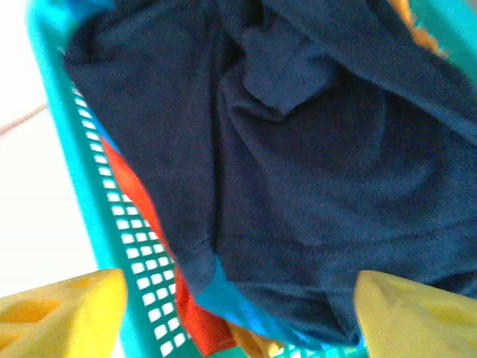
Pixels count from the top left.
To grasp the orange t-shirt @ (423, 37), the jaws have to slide right.
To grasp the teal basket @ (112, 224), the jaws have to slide left.
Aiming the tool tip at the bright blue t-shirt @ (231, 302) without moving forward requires 0.5 centimetres to the left and 7.7 centimetres down.
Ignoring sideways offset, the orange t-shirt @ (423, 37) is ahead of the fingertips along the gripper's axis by 13.9 centimetres.
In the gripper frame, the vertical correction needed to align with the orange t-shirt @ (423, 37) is 7.0 centimetres up.
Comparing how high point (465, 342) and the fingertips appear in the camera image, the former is lower.
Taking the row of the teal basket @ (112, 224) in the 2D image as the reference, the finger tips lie below it.
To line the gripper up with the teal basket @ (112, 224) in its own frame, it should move 8.4 centimetres to the left and 4.0 centimetres down.
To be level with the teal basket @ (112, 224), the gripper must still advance 8.8 centimetres.
